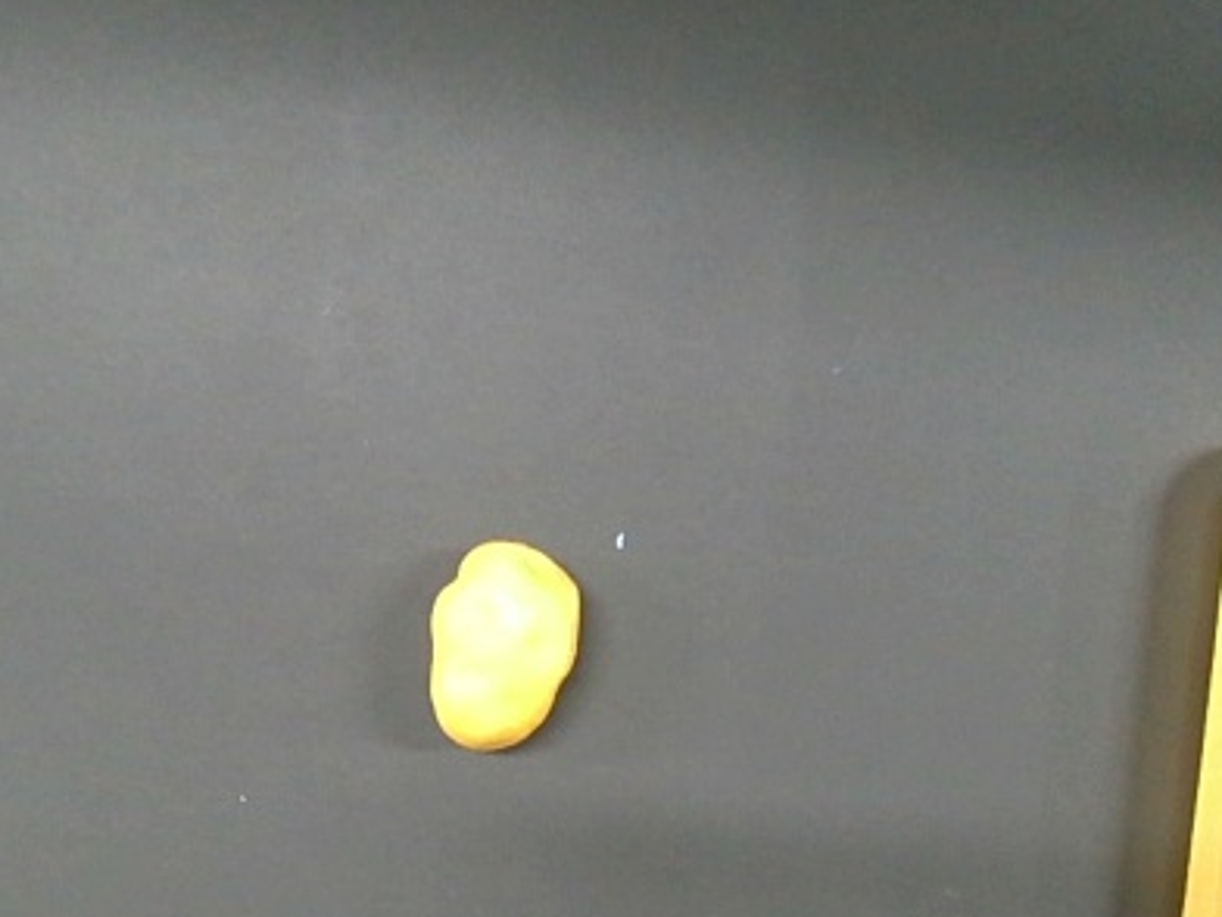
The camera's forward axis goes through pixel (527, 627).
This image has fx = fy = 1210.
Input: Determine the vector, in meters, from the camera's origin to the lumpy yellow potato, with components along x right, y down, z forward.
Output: (-0.009, -0.005, 0.522)
